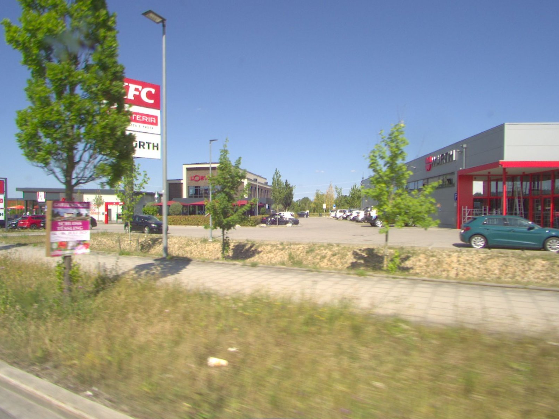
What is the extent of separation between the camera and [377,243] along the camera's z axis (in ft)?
58.3

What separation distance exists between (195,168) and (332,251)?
156 feet

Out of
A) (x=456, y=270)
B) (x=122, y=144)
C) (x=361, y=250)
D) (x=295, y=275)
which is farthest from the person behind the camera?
(x=361, y=250)

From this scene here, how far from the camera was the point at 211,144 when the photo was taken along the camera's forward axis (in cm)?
2113

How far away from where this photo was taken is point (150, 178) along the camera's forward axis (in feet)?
63.9

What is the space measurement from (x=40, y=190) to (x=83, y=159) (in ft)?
256

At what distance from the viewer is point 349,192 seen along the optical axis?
52.9 m

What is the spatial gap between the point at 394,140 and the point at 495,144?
51.0 ft

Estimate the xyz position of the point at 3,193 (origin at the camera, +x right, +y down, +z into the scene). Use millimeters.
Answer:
(-23012, -1258, 28161)

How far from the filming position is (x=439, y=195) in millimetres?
31191

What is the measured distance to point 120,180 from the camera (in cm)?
589

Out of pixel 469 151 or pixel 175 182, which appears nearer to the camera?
pixel 469 151

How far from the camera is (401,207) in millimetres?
11095

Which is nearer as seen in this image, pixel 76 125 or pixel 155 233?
pixel 76 125

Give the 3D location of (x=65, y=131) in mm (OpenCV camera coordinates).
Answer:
(-3142, -1096, 4987)

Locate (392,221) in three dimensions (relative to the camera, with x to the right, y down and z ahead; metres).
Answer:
(3.78, 0.38, 11.57)

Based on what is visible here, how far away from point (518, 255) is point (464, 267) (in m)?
2.03

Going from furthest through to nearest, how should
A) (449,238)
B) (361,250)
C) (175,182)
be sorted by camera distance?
(175,182)
(449,238)
(361,250)

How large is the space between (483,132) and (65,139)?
86.6ft

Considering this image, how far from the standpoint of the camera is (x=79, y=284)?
6194 mm

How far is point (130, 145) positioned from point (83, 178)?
979 mm

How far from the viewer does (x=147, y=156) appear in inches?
1934

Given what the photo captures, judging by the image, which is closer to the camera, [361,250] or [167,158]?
[167,158]
